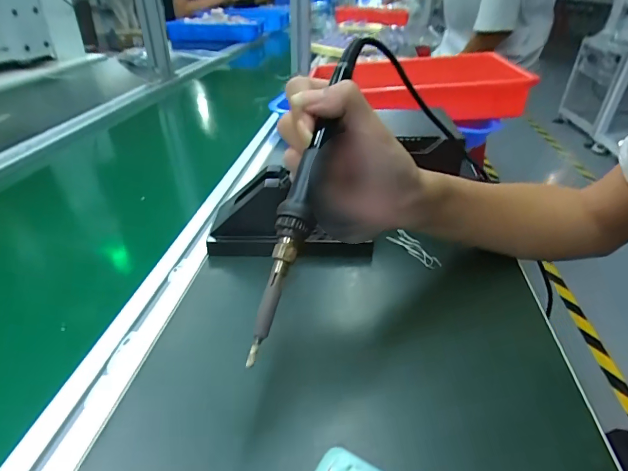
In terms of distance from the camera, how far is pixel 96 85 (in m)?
1.126

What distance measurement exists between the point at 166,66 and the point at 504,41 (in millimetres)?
886

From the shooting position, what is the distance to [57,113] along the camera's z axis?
3.790 feet

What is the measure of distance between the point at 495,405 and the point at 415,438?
3.00 inches

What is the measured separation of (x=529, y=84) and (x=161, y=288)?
596 mm

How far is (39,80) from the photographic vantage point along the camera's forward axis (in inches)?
41.65

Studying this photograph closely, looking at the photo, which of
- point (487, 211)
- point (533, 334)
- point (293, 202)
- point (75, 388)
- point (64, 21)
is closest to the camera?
point (293, 202)

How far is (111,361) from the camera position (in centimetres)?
27.1

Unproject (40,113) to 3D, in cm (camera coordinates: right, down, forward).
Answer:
(-79.9, -35.6, 113.2)

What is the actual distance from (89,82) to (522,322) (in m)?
1.238

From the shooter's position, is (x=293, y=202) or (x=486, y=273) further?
(x=486, y=273)

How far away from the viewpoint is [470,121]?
0.611 meters

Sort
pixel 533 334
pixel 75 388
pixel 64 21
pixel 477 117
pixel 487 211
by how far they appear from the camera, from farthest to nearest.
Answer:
pixel 64 21 → pixel 477 117 → pixel 533 334 → pixel 487 211 → pixel 75 388

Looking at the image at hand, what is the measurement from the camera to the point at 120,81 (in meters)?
1.151

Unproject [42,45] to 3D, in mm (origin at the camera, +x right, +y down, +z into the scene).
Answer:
(-715, -500, 1023)

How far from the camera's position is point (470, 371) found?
35.8 centimetres

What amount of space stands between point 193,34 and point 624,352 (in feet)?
5.374

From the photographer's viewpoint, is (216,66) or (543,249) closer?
(543,249)

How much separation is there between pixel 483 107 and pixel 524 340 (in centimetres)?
38.7

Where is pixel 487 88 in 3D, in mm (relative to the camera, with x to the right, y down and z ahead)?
(260, -221, 583)

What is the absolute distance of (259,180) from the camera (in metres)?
0.371

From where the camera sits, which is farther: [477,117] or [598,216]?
[477,117]

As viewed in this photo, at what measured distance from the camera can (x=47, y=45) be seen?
1.035 m
